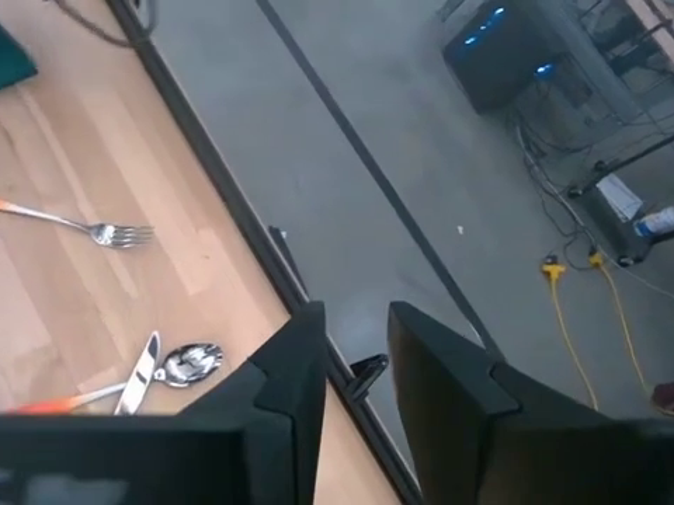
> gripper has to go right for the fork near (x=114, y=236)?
no
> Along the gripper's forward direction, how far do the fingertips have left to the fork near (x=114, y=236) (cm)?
Approximately 37.7 cm.
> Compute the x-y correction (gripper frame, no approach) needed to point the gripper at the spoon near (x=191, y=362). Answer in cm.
To center the spoon near (x=191, y=362) on the tool axis, the gripper moves 12.7 cm to the left and 21.7 cm down.
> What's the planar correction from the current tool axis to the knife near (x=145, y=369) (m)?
To center the knife near (x=145, y=369) on the tool axis, the gripper moves 0.172 m to the left and 0.219 m down.
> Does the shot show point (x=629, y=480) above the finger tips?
No.
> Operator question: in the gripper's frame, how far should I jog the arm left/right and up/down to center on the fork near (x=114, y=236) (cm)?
Aligning the claw with the fork near (x=114, y=236) in gripper coordinates takes 22.1 cm to the left and 10.7 cm down.
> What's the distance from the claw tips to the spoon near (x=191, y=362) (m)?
That's about 0.391 m.
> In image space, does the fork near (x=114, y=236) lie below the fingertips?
No.
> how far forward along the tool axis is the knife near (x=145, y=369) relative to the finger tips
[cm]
Roughly 28.9 cm.
